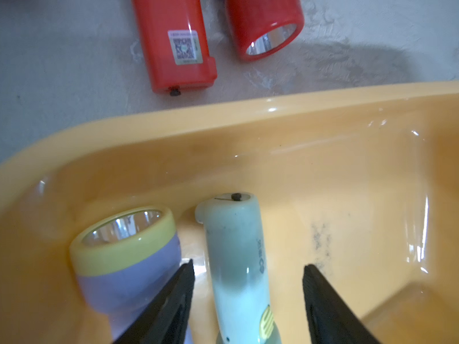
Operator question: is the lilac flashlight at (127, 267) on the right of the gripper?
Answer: no
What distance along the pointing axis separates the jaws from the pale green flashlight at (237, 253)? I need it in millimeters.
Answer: 12 millimeters.
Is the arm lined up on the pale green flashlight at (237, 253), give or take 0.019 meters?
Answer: yes
